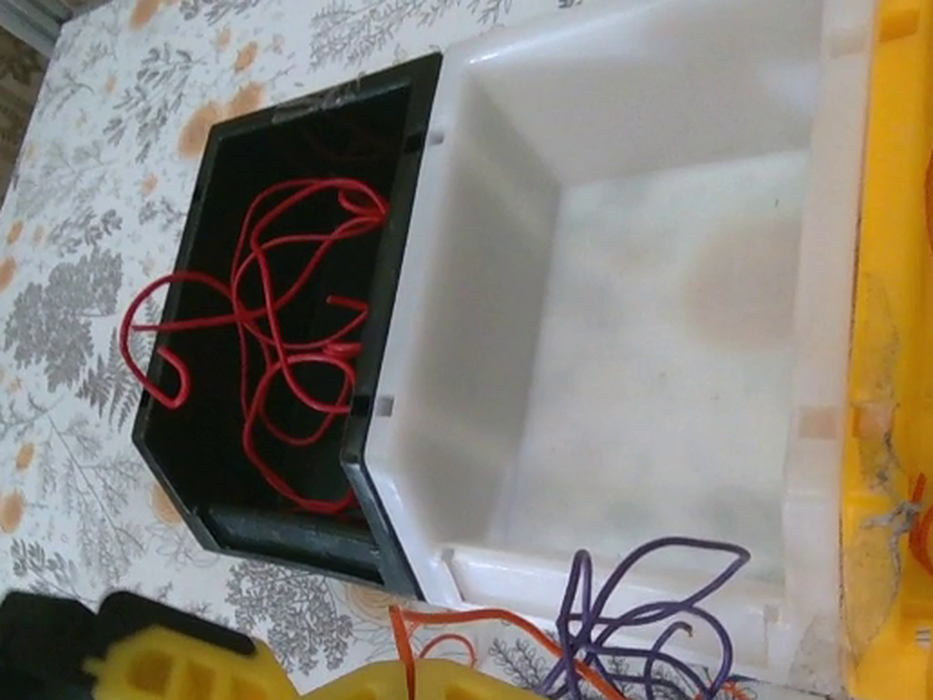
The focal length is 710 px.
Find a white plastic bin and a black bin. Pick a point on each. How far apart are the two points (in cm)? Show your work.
White plastic bin: pixel (615, 371), depth ~ 25.2 cm
Black bin: pixel (362, 129), depth ~ 26.6 cm
Difference across the image ~ 13.0 cm
Depth difference = 26.6 - 25.2 = 1.4 cm
Total distance = sqrt(difference across the image**2 + depth difference**2) = sqrt(13.0**2 + 1.4**2) = 13.1 cm
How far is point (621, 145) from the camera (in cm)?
24.8
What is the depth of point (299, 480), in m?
0.324
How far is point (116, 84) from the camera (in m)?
0.550
